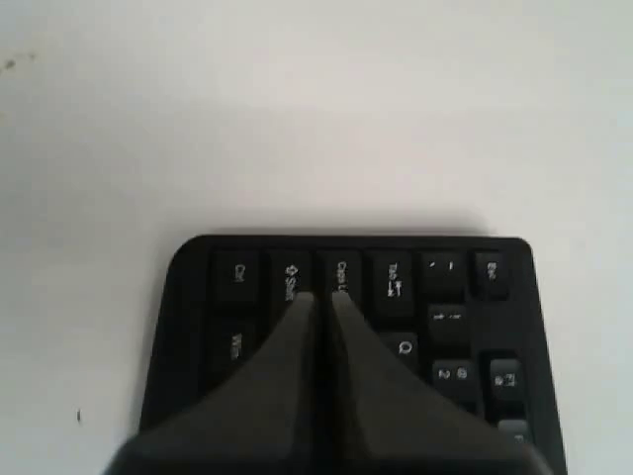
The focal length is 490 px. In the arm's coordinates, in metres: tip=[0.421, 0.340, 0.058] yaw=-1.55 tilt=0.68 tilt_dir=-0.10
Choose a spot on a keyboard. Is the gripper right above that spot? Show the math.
Keyboard: pixel (451, 304)
Spot straight below the gripper: (298, 362)
Offset right in the image ≈ 0.053 m
Offset up in the image ≈ 0.021 m
Image right, in the arm's axes = (cos(yaw), sin(yaw)) = (cos(-1.55), sin(-1.55)) = (0.021, -1.000)
Image up, in the arm's axes = (-sin(yaw), cos(yaw)) = (1.000, 0.021)
Move = offset right × image right + offset up × image up = 0.053 × (0.021, -1.000) + 0.021 × (1.000, 0.021) = (0.022, -0.053) m
New position = tip + move = (0.421, 0.340) + (0.022, -0.053) = (0.443, 0.287) m
Distance to move = √(0.022² + (-0.053)²) = 0.057 m
Lined up (within 0.02 m)? 0.057 ≥ 0.02, so no
